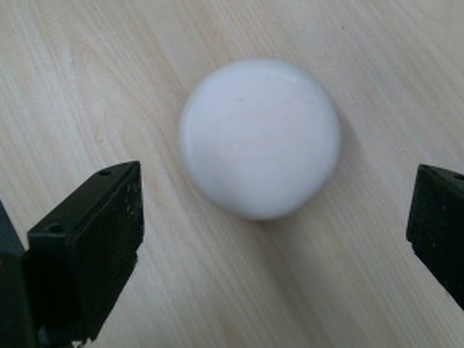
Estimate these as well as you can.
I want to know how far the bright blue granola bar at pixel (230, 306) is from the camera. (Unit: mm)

I can't answer that: there isn't a bright blue granola bar in the photo.

